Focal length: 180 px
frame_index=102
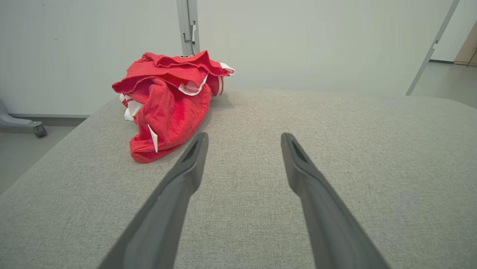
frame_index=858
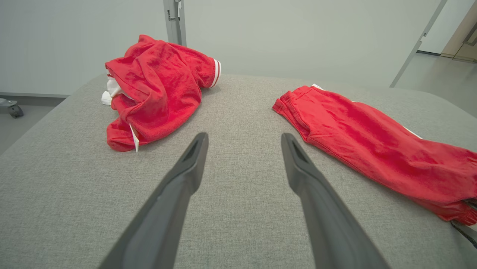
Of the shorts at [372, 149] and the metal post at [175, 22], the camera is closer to the shorts.
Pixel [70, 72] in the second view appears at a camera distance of 28.7 inches.
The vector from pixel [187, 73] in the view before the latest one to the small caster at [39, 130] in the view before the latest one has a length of 41.8 inches.
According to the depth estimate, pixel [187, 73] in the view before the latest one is 11.4 inches from the camera.
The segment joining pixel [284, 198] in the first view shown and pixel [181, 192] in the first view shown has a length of 6.8 inches.
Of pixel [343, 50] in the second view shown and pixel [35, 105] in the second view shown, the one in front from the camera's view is pixel [343, 50] in the second view shown.
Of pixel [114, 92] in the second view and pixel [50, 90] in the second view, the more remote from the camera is pixel [50, 90] in the second view.
